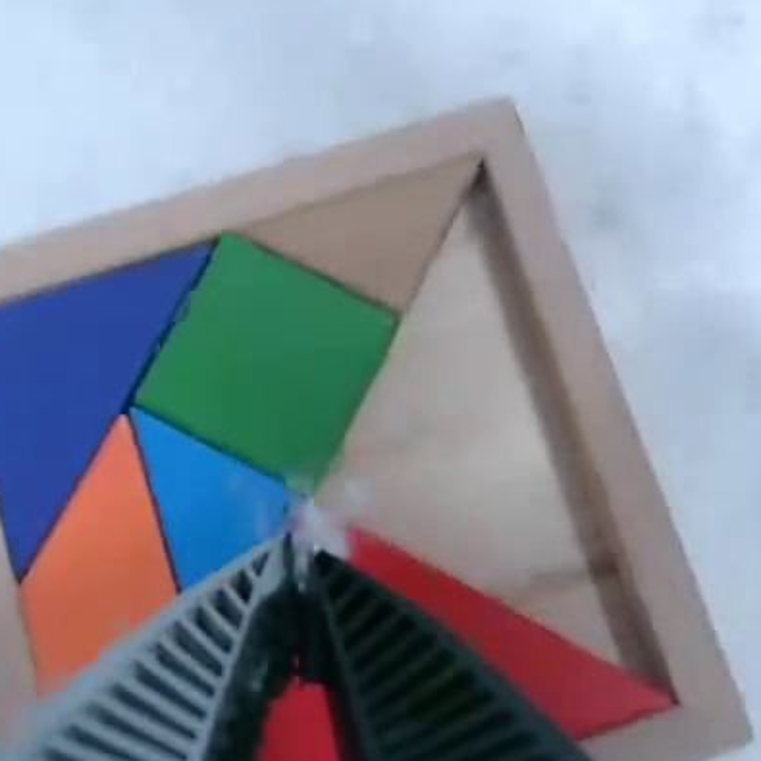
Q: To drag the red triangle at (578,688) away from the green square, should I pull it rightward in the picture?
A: Yes.
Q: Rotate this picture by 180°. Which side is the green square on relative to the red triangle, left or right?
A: Right.
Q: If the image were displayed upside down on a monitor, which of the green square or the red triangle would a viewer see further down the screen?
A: The green square.
